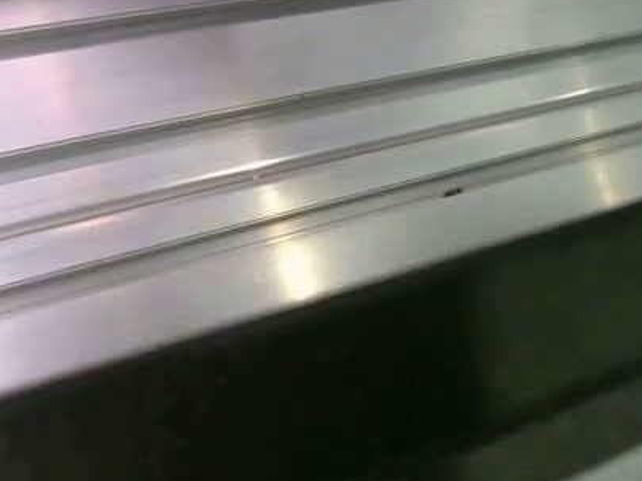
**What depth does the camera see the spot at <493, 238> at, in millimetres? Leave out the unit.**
246

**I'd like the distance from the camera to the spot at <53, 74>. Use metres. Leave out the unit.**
0.202

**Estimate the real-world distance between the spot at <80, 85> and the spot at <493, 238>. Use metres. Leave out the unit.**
0.157

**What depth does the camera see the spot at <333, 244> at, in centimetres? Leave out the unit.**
22.7

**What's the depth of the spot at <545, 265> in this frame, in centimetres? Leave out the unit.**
24.4

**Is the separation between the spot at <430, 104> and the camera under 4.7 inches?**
No

